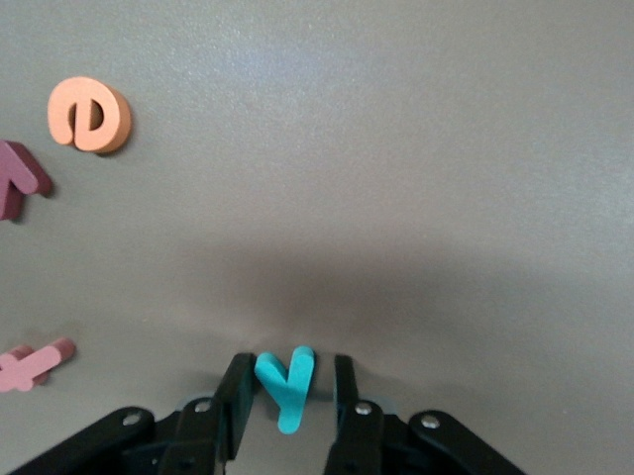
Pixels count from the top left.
**Question:** Distance of point (20, 54) from the lens?
(1) 0.032 metres (2) 0.141 metres (3) 0.297 metres (4) 0.067 metres
**Answer:** (2) 0.141 metres

**Question:** What distance separates point (109, 220) from the camera?
(1) 0.042 metres (2) 0.283 metres (3) 0.150 metres (4) 0.079 metres
**Answer:** (3) 0.150 metres

**Question:** distance camera point (114, 26)
(1) 0.234 metres (2) 0.139 metres
**Answer:** (2) 0.139 metres

**Question:** Compute the depth of point (326, 174) in camera coordinates.
(1) 0.146 metres (2) 0.063 metres (3) 0.041 metres (4) 0.096 metres
**Answer:** (1) 0.146 metres

**Question:** How far is point (345, 112) located from point (20, 54)?
(1) 0.424 metres (2) 0.185 metres (3) 0.122 metres (4) 0.280 metres
**Answer:** (3) 0.122 metres

**Question:** If I'm looking through this camera, how far away is point (345, 112)?
(1) 0.143 metres (2) 0.067 metres
**Answer:** (1) 0.143 metres

